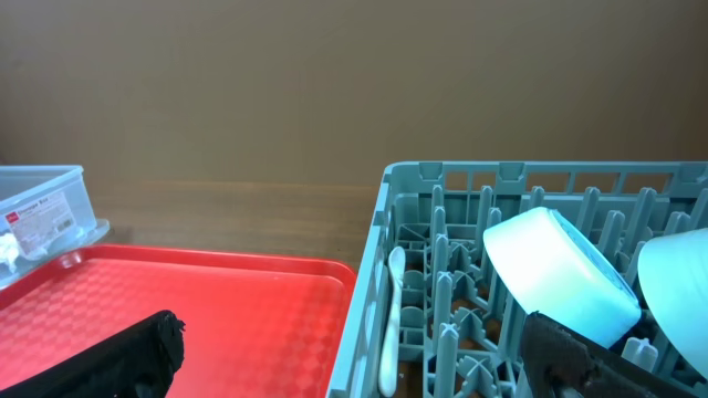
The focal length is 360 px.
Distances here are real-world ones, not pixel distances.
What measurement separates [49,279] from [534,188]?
0.607 m

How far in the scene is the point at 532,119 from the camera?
55.6 cm

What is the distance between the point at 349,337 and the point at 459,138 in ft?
1.510

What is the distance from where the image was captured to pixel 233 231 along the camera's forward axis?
1.764 ft

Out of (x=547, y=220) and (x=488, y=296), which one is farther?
(x=488, y=296)

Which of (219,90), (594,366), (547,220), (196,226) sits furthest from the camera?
(219,90)

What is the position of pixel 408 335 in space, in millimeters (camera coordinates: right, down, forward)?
(51, 122, 315)

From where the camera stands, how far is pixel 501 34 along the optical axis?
0.517 meters

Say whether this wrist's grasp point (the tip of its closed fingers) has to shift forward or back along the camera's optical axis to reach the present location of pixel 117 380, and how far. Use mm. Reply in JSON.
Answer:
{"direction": "back", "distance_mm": 25}

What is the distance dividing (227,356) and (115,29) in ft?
2.061

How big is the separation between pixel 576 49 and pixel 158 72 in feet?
2.268

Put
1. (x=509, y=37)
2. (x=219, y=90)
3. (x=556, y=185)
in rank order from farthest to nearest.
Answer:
(x=219, y=90), (x=509, y=37), (x=556, y=185)

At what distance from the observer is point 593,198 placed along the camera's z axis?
1.280 feet

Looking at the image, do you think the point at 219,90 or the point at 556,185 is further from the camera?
the point at 219,90

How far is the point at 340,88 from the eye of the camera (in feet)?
1.964

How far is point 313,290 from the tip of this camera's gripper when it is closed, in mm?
316

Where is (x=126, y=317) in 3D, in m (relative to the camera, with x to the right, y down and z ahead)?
(-0.238, 0.128, 0.378)

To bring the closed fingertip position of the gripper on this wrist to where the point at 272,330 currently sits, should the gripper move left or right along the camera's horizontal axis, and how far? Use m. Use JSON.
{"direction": "left", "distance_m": 0.076}

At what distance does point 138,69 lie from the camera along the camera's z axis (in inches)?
25.99

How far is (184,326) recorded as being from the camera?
14.19 inches

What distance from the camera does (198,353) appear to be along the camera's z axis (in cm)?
32.9

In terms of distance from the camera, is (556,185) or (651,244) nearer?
(651,244)

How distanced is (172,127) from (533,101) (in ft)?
2.125

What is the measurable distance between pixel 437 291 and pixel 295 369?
0.142 meters

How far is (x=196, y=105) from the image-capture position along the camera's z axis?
0.667 meters

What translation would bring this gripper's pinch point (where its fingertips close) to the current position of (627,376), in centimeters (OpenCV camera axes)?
(4.8, -0.4, -3.3)

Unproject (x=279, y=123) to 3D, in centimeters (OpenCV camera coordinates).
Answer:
(-12.9, -13.4, 64.6)
